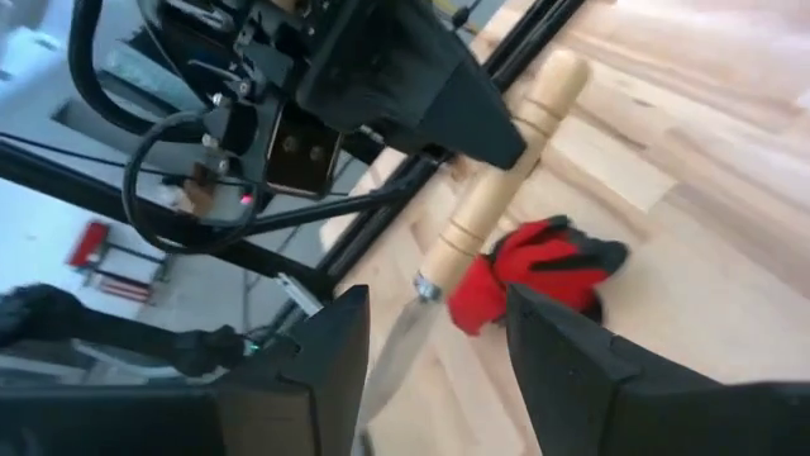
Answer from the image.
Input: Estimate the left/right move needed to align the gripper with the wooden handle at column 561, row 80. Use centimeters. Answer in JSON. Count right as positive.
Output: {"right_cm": 4.1}
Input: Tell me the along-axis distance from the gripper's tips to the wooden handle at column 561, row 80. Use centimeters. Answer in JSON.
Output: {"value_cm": 4.6}
